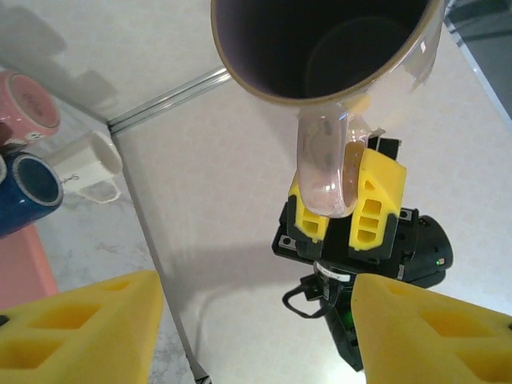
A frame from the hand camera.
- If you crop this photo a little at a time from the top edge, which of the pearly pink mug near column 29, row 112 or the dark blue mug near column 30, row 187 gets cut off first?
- The pearly pink mug
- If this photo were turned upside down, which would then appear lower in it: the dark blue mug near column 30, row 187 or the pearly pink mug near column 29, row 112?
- The pearly pink mug
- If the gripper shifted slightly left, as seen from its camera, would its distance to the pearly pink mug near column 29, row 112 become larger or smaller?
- Smaller
